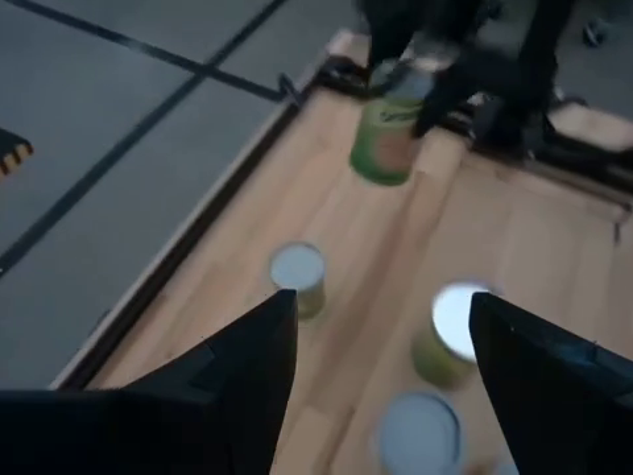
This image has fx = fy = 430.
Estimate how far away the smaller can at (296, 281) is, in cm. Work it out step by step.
Real span ≈ 6.1 cm
Edge pixels: (272, 281), (323, 281)
Span in pixels = 323 − 272 = 51 px
Depth = focal length × real span / span in pixels = 430 × 6.1 / 51 = 51.4 cm
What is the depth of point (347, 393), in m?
0.53
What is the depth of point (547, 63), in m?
0.62
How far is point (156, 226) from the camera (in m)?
1.62
